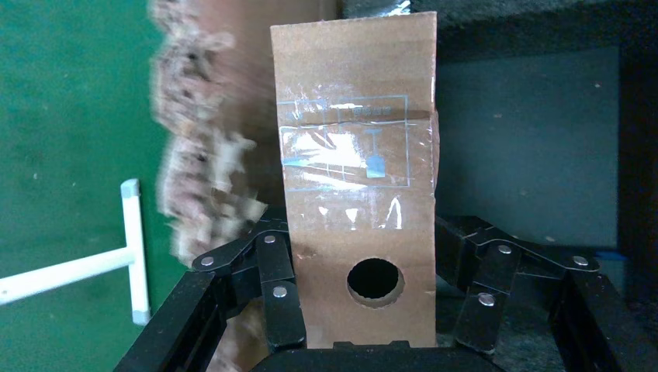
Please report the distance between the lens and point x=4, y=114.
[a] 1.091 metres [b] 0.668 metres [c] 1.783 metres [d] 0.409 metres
d
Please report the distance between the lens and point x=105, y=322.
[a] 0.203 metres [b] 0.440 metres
b
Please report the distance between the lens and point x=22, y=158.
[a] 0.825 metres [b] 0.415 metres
b
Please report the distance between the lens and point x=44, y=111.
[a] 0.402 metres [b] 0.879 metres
a
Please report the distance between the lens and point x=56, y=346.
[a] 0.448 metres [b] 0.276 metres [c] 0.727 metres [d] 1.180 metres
a
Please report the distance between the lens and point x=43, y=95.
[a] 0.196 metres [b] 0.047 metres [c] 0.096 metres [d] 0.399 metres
d
